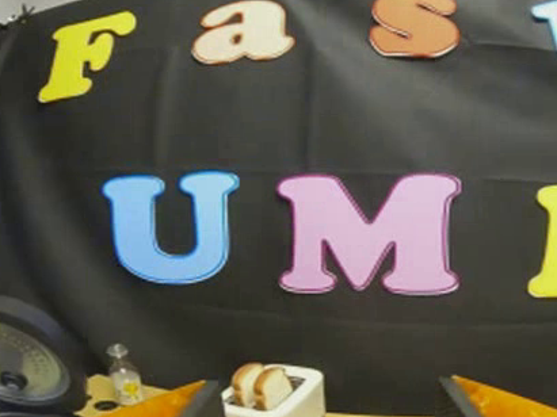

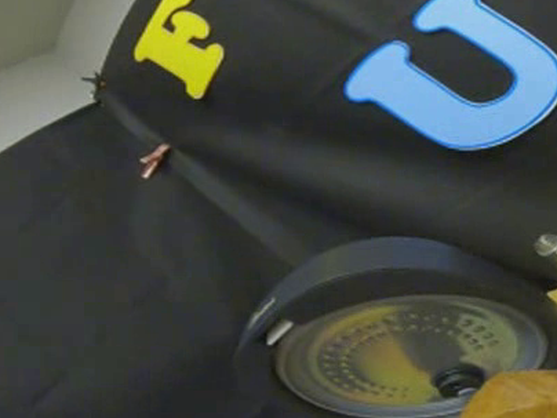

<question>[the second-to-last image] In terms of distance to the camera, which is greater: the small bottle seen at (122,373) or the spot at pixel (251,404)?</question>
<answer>the small bottle seen at (122,373)</answer>
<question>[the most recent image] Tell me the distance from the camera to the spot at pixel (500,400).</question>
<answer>8.9cm</answer>
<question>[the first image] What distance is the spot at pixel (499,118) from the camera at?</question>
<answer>69.5cm</answer>
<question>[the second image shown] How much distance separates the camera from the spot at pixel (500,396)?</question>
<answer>9.1cm</answer>
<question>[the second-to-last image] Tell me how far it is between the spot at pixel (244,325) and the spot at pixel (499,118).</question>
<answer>71.4cm</answer>
